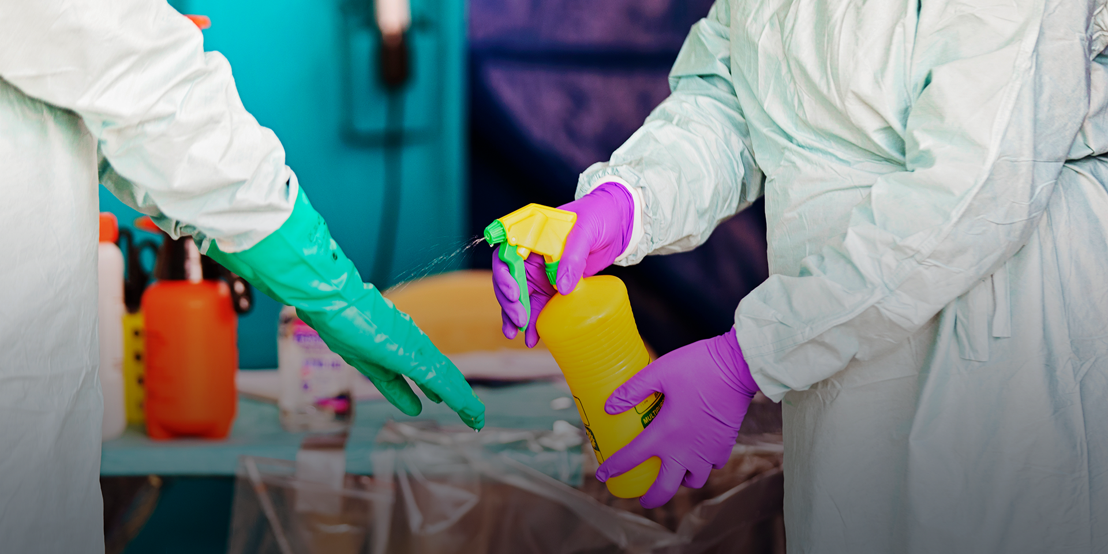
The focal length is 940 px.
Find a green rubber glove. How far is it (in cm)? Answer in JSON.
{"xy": [350, 314], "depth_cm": 79.7}
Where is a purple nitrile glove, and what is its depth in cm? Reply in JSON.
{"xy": [685, 415], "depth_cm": 79.1}
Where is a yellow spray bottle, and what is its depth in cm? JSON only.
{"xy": [584, 337], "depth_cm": 82.5}
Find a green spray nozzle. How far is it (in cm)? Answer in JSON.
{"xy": [531, 240], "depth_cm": 81.4}
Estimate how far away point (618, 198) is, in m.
0.873
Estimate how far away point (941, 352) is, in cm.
71.8
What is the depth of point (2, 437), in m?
0.598
